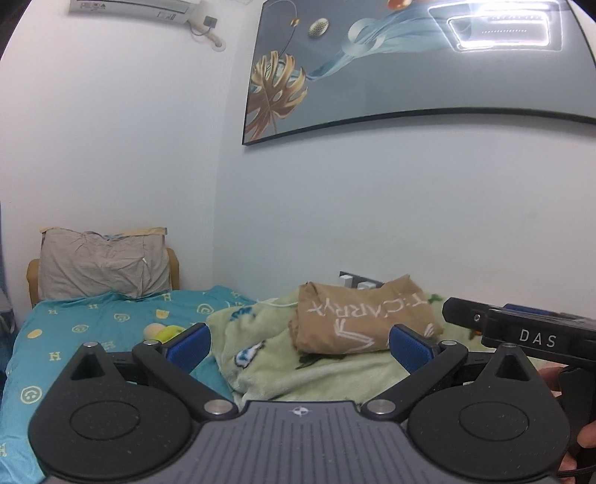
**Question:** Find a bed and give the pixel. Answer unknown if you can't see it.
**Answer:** (85, 331)

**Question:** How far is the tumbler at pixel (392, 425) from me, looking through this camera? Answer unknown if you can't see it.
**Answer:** unknown

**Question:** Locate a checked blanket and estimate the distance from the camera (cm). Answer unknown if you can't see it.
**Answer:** unknown

